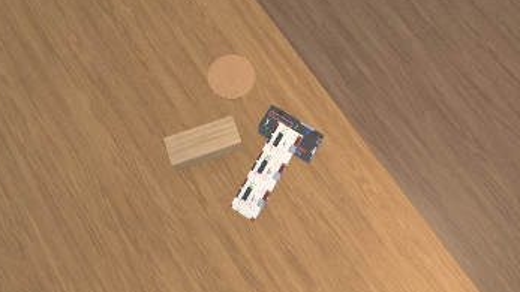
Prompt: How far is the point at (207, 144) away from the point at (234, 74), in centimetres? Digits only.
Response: 17.3

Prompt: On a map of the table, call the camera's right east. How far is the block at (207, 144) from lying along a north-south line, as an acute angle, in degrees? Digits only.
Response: 72

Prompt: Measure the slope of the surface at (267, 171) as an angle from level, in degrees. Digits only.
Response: 22

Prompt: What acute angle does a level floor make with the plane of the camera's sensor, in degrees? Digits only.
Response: 15

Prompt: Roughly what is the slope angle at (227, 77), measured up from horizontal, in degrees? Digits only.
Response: 0

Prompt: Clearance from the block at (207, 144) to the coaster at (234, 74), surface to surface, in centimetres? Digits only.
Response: 4.9

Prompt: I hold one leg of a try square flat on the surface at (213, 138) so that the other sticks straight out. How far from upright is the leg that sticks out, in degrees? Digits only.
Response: 0

